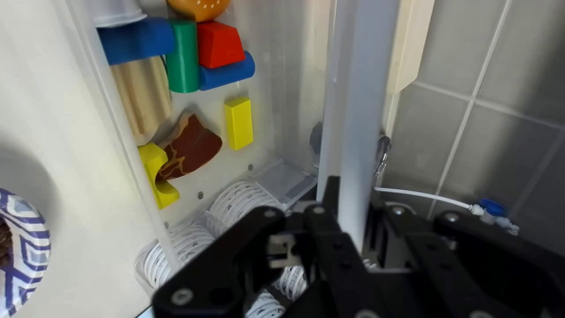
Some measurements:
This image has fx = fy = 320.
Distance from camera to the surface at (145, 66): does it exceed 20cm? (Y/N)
Y
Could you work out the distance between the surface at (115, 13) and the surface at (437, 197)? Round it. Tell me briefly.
Straight-line distance, the surface at (115, 13) to the surface at (437, 197): 53cm.
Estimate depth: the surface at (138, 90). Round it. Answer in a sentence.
The depth of the surface at (138, 90) is 28cm.
